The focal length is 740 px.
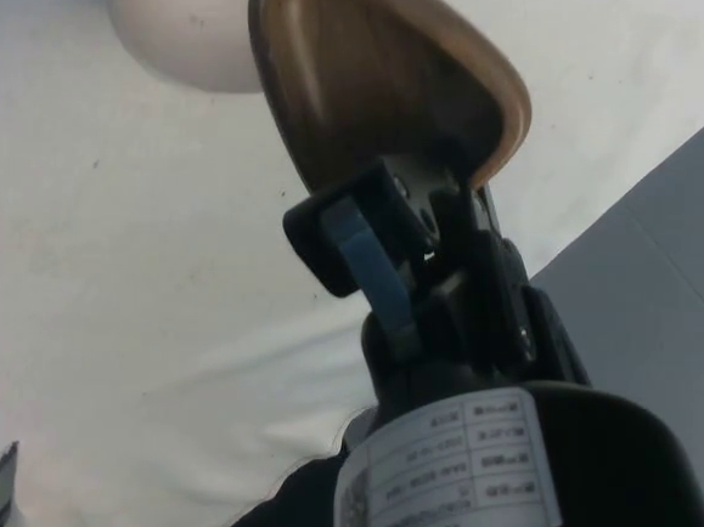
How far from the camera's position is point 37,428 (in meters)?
0.582

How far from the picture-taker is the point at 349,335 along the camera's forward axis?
0.701 metres

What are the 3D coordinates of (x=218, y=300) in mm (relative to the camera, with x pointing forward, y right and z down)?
(550, -100, 28)

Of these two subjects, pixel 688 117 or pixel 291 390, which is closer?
pixel 688 117

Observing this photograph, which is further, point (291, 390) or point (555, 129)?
point (291, 390)

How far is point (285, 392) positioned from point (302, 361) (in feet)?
0.204

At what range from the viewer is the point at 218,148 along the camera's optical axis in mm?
421

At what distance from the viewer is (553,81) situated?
513mm

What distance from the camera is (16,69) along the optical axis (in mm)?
327

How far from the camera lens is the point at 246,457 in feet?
2.781

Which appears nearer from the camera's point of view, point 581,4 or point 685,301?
point 581,4

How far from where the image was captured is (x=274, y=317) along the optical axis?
0.608m

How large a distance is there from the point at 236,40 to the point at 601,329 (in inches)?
44.23

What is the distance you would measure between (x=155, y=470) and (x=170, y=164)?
44.8cm

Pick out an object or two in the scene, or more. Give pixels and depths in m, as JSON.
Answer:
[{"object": "bowl", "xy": [184, 35], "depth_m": 0.319}]

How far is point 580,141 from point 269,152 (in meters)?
0.279

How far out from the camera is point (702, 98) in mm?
623

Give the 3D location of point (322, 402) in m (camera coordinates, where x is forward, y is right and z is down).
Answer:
(0.814, -0.032, 0.154)
